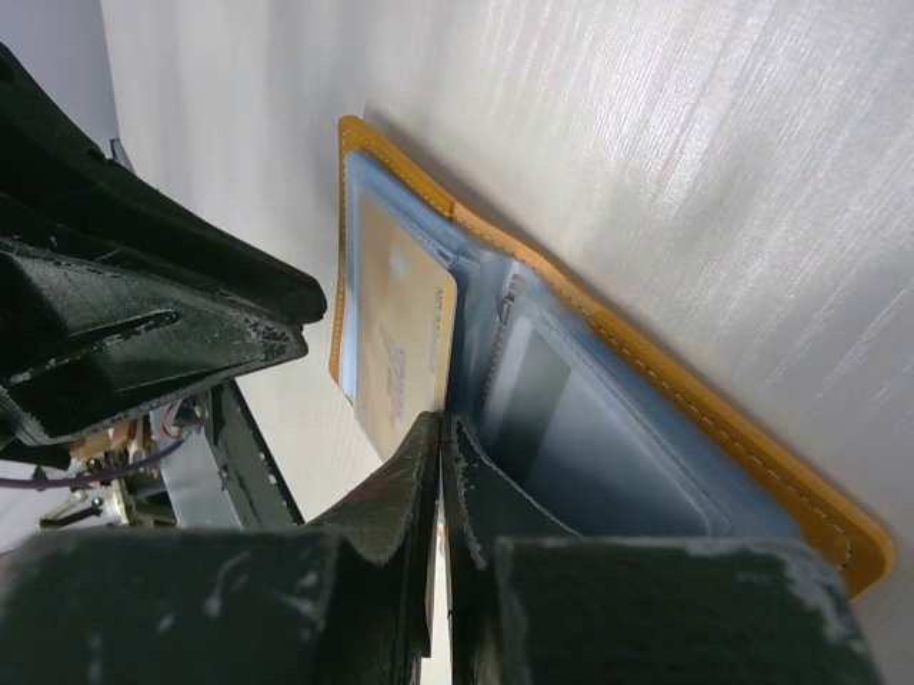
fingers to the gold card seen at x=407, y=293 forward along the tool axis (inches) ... 0.8
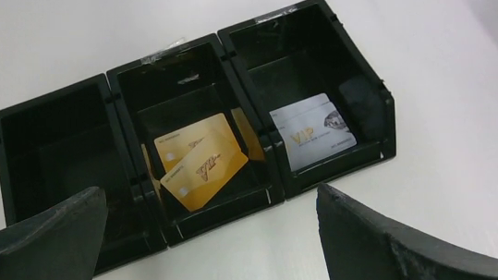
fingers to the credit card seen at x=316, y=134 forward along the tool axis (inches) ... 7.3
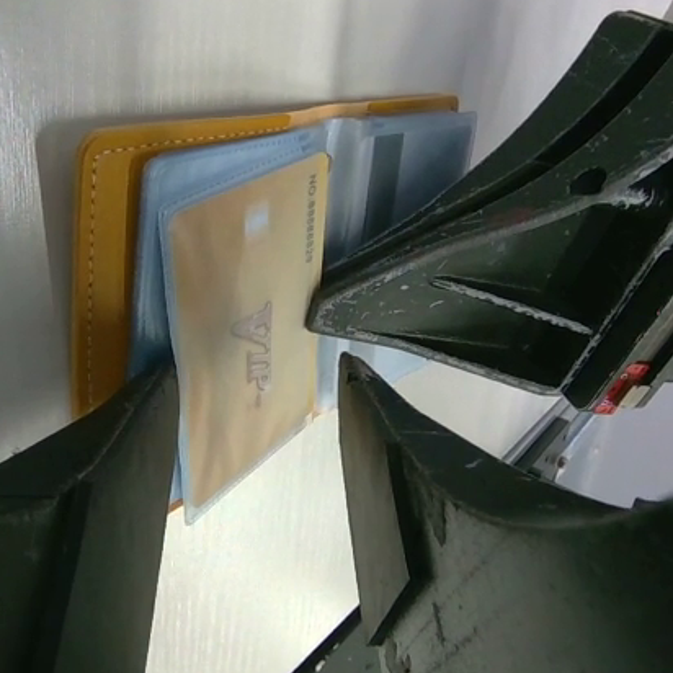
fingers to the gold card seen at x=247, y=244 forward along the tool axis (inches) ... 1.0
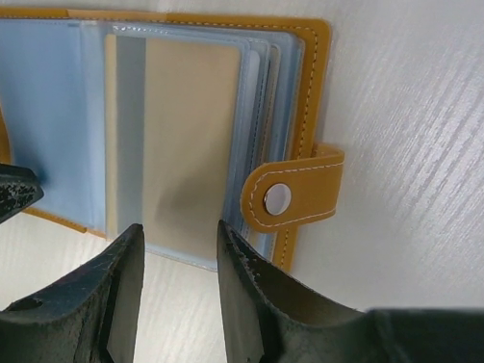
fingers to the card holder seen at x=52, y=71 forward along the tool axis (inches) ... 2.3
